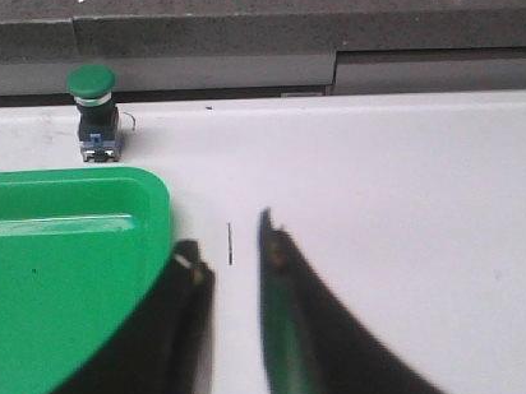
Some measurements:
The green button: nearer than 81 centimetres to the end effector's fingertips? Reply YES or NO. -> YES
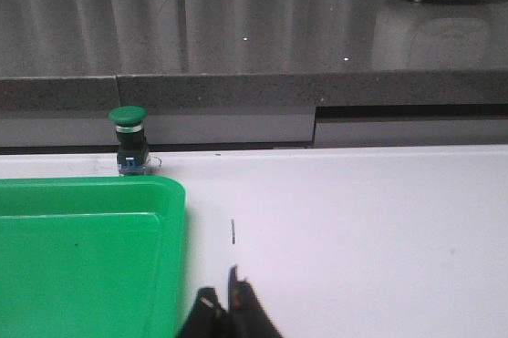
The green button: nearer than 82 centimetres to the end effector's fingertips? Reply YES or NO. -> YES
